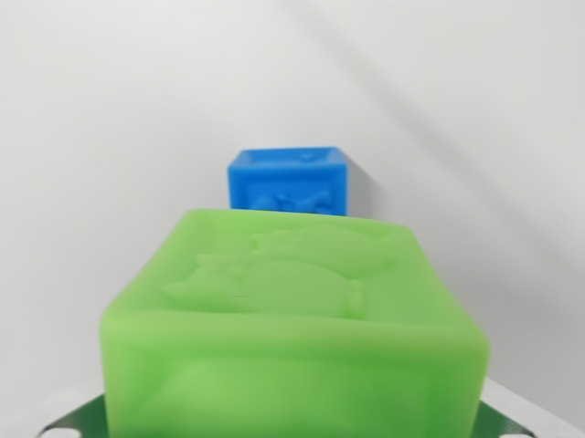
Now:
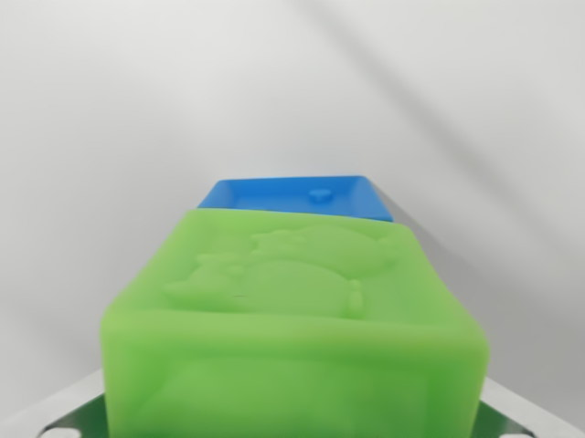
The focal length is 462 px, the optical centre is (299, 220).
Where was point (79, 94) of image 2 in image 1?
[155, 94]
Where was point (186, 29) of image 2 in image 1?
[224, 53]
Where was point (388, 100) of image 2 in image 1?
[350, 97]
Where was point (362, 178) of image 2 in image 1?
[335, 149]
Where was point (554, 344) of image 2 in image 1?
[464, 260]
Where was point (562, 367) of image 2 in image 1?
[471, 276]
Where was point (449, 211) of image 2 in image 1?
[391, 169]
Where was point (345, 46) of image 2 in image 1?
[322, 64]
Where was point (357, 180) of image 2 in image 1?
[330, 151]
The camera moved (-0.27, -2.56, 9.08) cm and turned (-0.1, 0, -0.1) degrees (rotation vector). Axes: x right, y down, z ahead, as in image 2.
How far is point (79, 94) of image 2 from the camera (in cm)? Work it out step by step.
In image 1: (155, 94)
Lens distortion: small
Corrected for the turn = (155, 94) rotated by (0.1, 0, 0.1) degrees = (155, 93)
Shift in x = 155 - 79 = 76 px
Pixels from centre = 155 - 299 = -144 px
Depth = (focal length * move right - pixels from centre * move ahead) / shift = (462 * (-0.27) - (-144) * 9.08) / 76 = (-124.74 - (-1307.52)) / 76 = 1182.78 / 76 = 15.6 cm
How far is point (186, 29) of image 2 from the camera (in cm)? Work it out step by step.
In image 1: (224, 53)
Lens distortion: small
Corrected for the turn = (224, 53) rotated by (0.1, 0, 0.1) degrees = (224, 52)
Shift in x = 224 - 186 = 38 px
Pixels from centre = 224 - 299 = -75 px
Depth = (focal length * move right - pixels from centre * move ahead) / shift = (462 * (-0.27) - (-75) * 9.08) / 38 = (-124.74 - (-681)) / 38 = 556.26 / 38 = 14.6 cm
